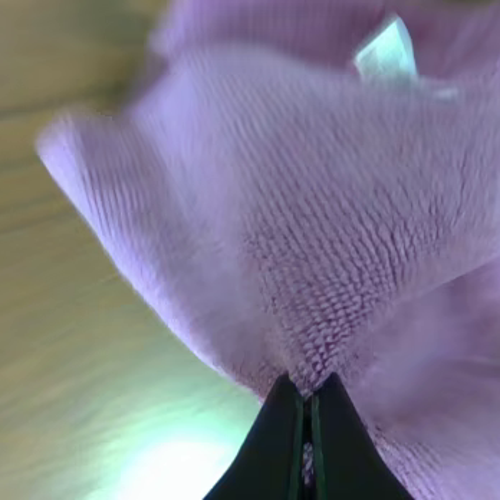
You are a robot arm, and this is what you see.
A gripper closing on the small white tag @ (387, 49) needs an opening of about 2.2 cm.
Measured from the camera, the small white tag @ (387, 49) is 19.5 cm away.
